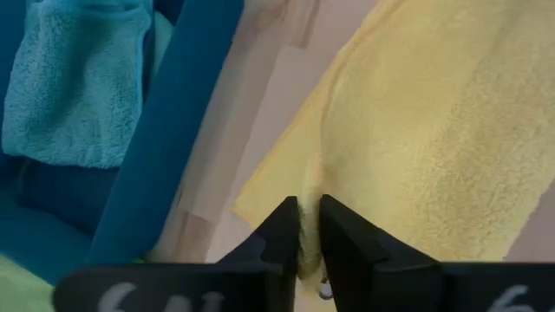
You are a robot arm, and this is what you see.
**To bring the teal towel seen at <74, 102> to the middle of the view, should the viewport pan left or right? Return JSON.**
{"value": "left"}

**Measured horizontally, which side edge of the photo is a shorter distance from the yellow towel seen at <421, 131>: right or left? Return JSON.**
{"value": "right"}

